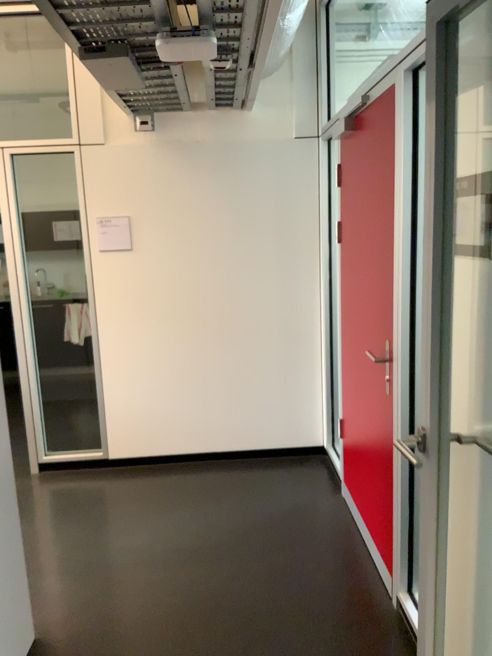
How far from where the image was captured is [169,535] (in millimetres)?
2922

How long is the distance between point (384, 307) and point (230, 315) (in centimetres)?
147

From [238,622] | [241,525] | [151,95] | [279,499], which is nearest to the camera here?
[238,622]

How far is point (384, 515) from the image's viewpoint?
252cm

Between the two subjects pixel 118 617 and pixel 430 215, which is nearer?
pixel 430 215

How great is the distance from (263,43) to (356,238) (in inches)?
37.2

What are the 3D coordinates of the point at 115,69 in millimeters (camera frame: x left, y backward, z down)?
(520, -2203, -1009)

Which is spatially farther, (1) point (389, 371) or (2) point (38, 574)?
(2) point (38, 574)

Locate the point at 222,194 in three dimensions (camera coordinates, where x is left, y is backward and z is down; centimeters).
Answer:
(14, -356, -82)

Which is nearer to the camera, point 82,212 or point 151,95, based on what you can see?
point 151,95

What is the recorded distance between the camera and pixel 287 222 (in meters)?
3.60

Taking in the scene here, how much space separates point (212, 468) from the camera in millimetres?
3744

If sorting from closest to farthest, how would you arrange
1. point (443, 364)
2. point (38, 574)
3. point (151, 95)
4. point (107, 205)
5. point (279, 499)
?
point (443, 364) < point (38, 574) < point (151, 95) < point (279, 499) < point (107, 205)

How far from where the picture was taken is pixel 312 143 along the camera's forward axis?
3.53 m

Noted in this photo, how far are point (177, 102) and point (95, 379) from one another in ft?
6.13

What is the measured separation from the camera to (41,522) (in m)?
3.09

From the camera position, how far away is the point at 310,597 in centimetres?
239

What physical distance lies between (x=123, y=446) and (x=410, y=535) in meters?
2.23

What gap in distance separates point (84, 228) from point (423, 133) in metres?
2.45

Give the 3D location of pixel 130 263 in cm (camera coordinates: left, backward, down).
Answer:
(75, -360, -37)

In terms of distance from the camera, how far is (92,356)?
3721mm

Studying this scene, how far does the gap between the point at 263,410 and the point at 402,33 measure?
7.94ft

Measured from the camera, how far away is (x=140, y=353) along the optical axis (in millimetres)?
3705
